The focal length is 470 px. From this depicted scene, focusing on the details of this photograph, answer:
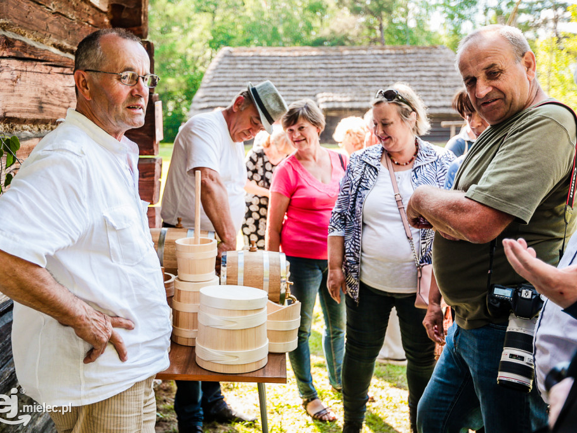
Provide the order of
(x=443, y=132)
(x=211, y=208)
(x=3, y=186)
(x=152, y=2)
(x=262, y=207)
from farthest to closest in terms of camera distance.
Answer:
1. (x=152, y=2)
2. (x=443, y=132)
3. (x=262, y=207)
4. (x=211, y=208)
5. (x=3, y=186)

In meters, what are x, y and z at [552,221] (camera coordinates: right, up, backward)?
(0.88, -0.02, -1.58)

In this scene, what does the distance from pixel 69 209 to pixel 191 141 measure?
1.45 m

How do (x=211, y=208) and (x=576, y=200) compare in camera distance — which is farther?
(x=211, y=208)

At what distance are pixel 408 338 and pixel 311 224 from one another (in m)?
1.02

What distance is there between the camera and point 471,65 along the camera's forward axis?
1.67 m

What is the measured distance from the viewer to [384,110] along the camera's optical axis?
2.68 meters

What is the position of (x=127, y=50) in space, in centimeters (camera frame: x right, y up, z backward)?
(-59, 61, -173)

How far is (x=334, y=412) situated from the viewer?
3.35 meters

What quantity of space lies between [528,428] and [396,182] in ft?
4.57

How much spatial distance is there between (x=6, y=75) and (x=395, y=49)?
1495cm

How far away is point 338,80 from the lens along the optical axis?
14048 mm

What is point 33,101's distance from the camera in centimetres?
229

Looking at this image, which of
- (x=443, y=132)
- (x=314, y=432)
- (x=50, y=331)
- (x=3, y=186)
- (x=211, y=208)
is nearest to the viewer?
(x=50, y=331)

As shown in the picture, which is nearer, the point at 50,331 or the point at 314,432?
the point at 50,331

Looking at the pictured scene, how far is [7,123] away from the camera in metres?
2.11

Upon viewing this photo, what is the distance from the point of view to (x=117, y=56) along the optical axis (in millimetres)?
1700

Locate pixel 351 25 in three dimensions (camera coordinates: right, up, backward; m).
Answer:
(3.72, 11.34, -28.03)

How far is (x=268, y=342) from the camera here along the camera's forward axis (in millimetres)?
1853

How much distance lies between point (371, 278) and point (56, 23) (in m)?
2.23

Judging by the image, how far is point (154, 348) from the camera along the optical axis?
64.1 inches

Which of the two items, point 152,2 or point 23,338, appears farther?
point 152,2

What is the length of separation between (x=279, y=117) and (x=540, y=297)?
6.35 feet
